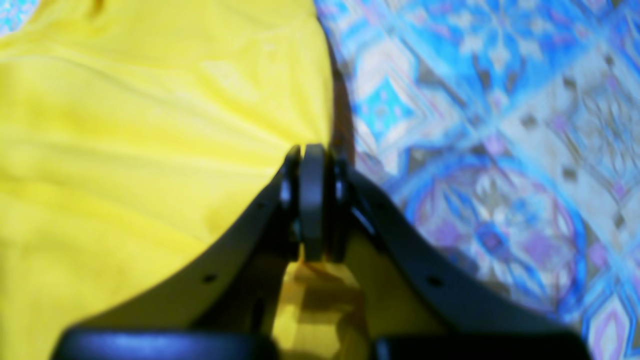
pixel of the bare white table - Bare white table not found.
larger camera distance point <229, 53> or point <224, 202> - Point <229, 53>.
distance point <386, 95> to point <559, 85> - 0.096 m.
